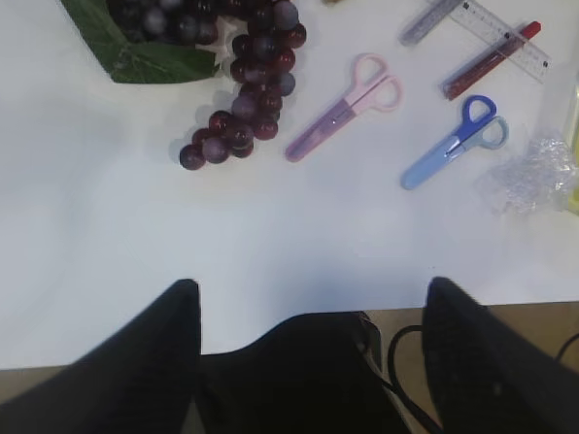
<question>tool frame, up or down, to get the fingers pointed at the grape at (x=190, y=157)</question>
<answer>down</answer>
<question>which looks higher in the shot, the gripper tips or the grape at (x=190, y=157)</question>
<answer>the grape at (x=190, y=157)</answer>
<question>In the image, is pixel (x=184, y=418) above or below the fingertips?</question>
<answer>below</answer>
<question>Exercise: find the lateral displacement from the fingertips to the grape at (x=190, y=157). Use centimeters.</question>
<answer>8.0 cm left</answer>
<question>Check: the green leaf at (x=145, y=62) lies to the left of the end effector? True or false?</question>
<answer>true</answer>
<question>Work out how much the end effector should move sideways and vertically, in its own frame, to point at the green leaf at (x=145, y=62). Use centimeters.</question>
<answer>10.6 cm left, 3.5 cm up</answer>
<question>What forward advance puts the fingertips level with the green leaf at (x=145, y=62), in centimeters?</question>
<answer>21.6 cm</answer>
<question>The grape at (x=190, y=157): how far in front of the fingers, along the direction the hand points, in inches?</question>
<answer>8.1 in</answer>
